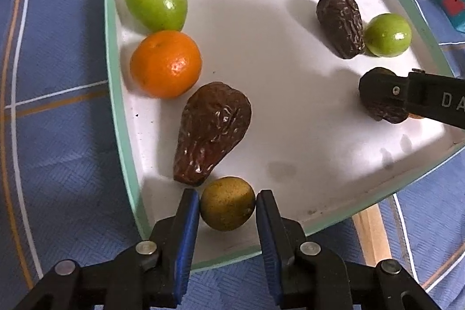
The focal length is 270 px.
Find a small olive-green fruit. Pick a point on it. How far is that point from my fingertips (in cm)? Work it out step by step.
Where the fingertips would meet: at (223, 194), depth ≈ 13.1 cm
Small olive-green fruit: at (227, 204), depth ≈ 11.0 cm
Forward = object depth − fingertip depth = 11.0 − 13.1 = -2.1 cm
Right of the fingertips ≈ 0.2 cm
Down from the fingertips ≈ -0.1 cm
Total distance = √(forward² + right² + down²) = √((-2.1)² + 0.2² + (-0.1)²) = 2.1 cm
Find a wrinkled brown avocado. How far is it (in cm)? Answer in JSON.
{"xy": [211, 135], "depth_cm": 13.0}
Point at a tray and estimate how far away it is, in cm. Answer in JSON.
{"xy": [123, 124], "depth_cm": 12.4}
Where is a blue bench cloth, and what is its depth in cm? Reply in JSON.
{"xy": [0, 35], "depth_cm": 14.9}
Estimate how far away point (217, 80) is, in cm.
16.8
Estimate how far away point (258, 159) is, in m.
0.156
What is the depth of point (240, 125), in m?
0.135
